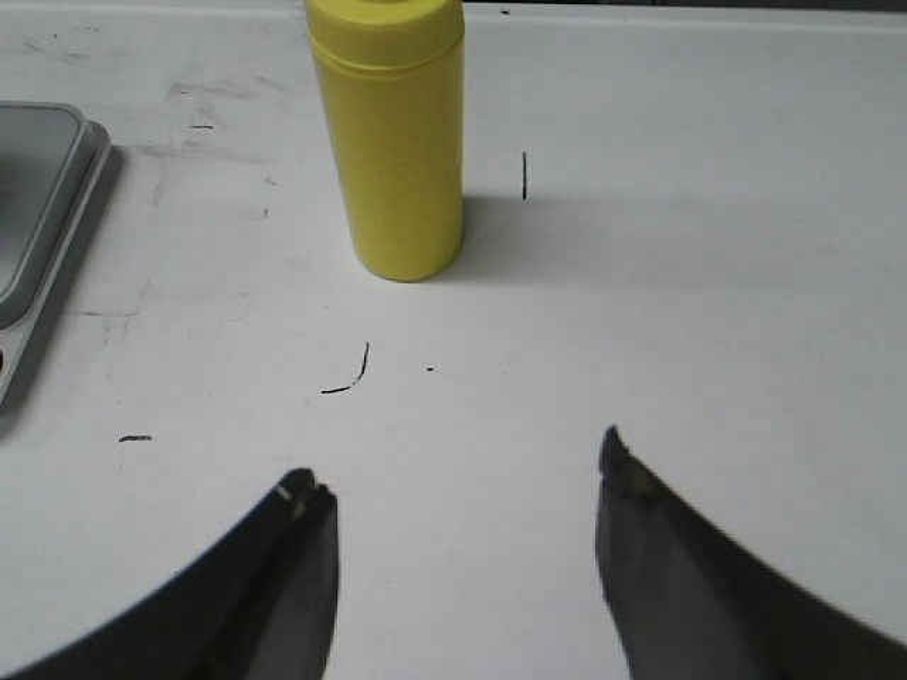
- Which ways, and how much each, should the gripper shift so its fingertips land on the scale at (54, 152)? A rough figure will do. Use a full sentence.
- From the current fingertip position, the scale is reached by moving 222 mm left, 23 mm up and 296 mm forward.
